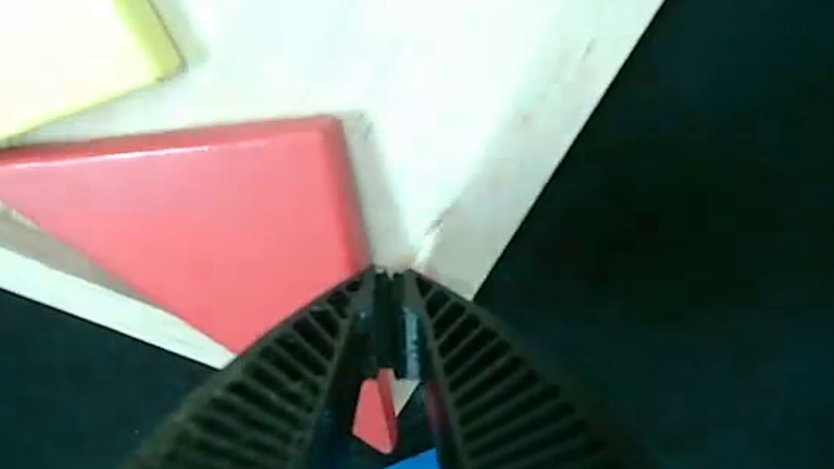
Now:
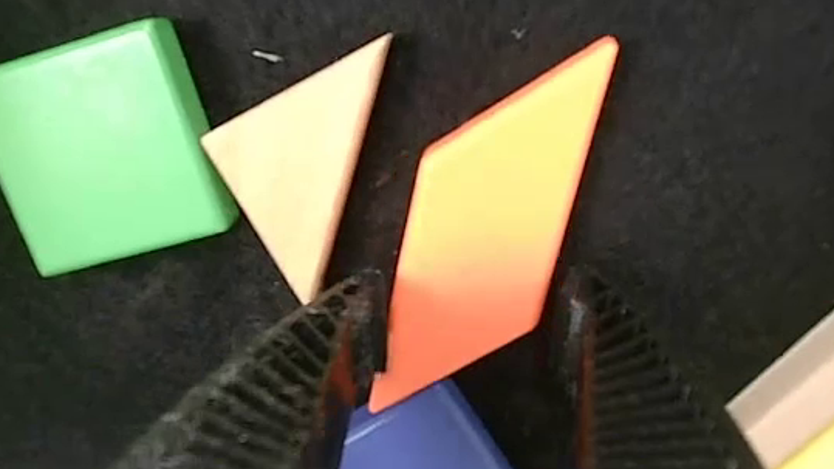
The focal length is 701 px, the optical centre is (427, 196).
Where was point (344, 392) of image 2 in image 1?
on the gripper
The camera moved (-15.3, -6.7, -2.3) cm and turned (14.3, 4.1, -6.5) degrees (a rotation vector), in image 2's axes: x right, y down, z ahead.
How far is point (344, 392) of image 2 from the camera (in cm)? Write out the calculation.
In image 1: it moves with the camera, so can't triangulate
Estimated depth ~ 11.0 cm
